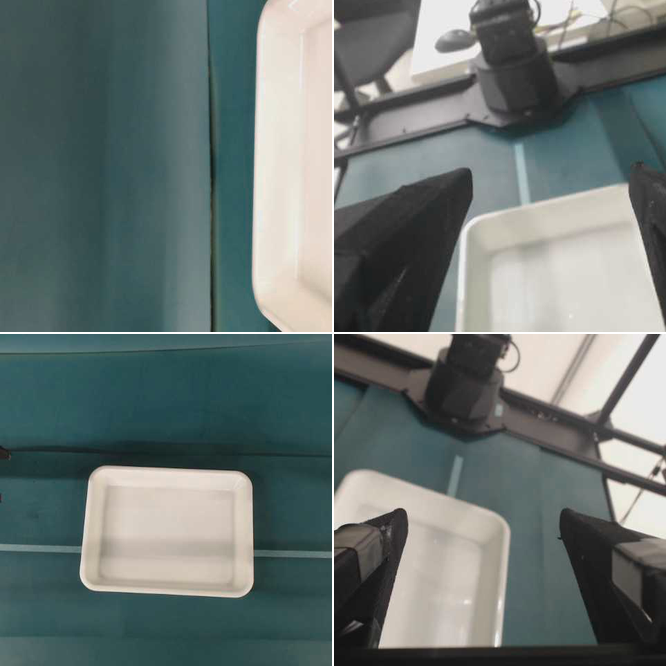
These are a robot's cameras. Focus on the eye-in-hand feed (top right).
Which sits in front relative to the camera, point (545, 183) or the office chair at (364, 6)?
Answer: Point (545, 183)
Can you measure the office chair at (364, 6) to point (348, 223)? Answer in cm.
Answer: 234.3 cm
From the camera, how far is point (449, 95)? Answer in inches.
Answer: 39.8 in
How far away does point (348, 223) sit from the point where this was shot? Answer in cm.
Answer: 10.1 cm
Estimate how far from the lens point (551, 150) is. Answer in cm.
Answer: 78.5 cm
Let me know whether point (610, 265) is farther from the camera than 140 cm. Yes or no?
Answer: No
